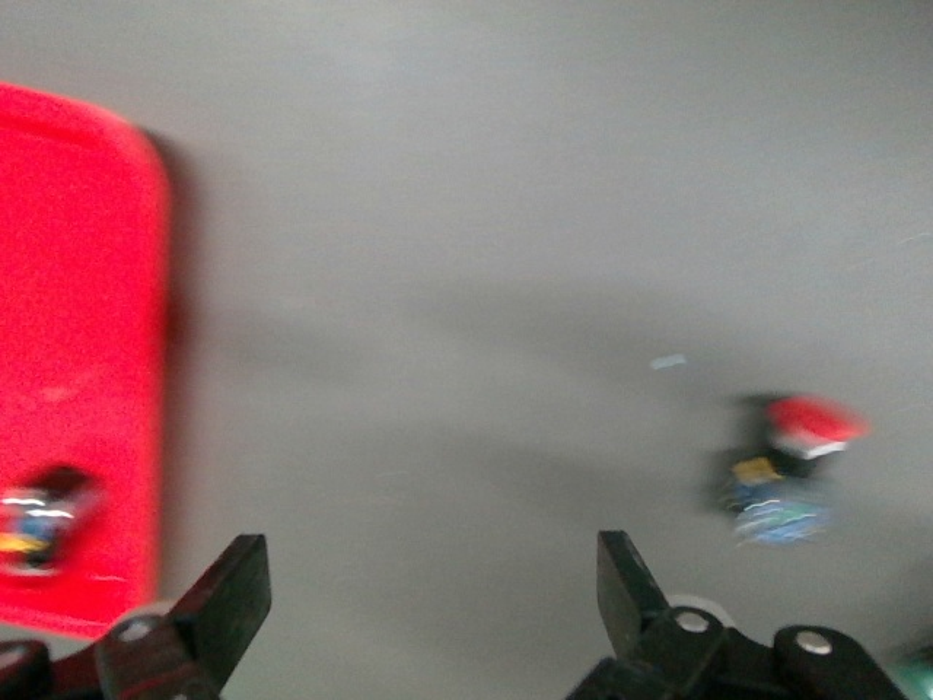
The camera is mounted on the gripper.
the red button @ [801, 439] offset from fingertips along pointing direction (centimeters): 13.9
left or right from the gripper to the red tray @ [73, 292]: left
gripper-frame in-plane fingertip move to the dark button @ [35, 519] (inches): 10.2 to the left / 2.1 down
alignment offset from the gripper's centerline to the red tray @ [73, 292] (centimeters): 21.9 to the left / 8.5 up
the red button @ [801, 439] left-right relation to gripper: right
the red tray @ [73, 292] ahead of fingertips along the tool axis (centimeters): 16.5
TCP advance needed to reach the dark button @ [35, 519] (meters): 0.176
